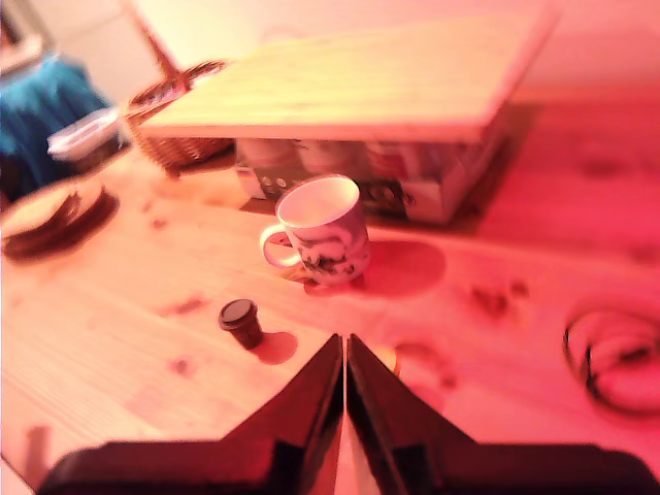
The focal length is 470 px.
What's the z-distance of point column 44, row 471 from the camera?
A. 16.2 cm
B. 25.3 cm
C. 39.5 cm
C
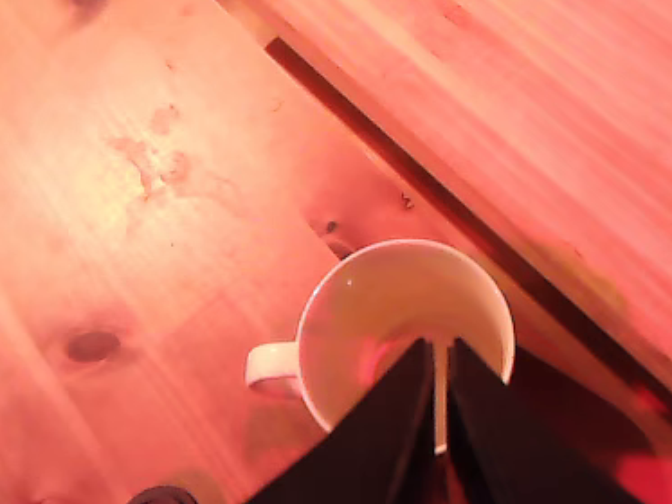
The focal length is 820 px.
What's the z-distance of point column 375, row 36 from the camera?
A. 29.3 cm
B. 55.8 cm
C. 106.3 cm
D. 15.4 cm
A
